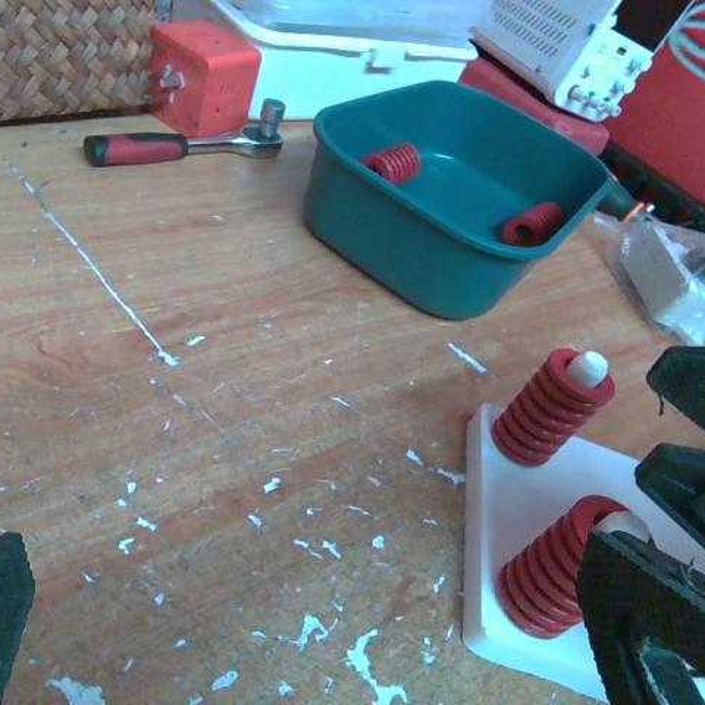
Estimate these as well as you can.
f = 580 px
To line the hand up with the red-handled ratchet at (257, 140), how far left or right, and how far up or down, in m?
left by 0.035; up by 0.036
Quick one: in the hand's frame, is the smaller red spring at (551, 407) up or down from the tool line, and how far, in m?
down by 0.052
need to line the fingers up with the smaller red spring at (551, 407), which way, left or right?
right
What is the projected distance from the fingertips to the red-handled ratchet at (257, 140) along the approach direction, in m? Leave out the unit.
0.375
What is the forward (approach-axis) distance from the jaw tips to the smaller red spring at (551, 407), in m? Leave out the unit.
0.140
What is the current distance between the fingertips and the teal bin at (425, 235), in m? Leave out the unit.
0.249
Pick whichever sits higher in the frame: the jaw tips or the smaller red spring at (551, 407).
the smaller red spring at (551, 407)
